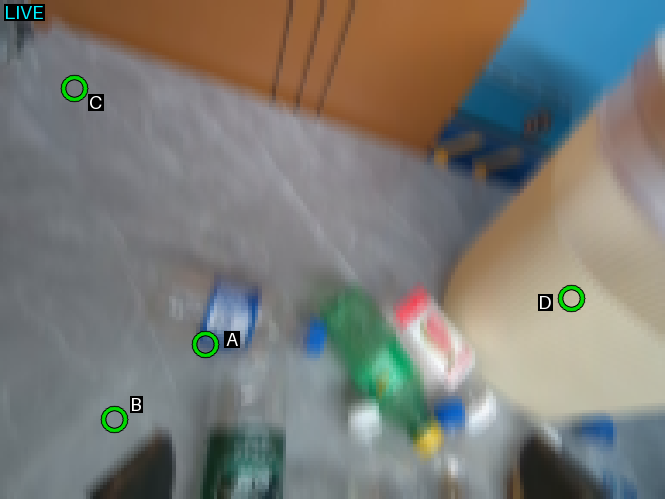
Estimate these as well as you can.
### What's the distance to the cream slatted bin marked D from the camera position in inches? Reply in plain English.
Somewhere near 11.3 inches.

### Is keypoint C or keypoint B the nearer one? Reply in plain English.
keypoint B

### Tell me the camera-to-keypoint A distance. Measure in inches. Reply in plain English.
Approximately 12.6 inches.

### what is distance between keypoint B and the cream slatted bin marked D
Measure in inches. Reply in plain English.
Straight line: 15.1 inches.

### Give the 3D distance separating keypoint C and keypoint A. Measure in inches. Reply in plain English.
I'd say 14.0 inches.

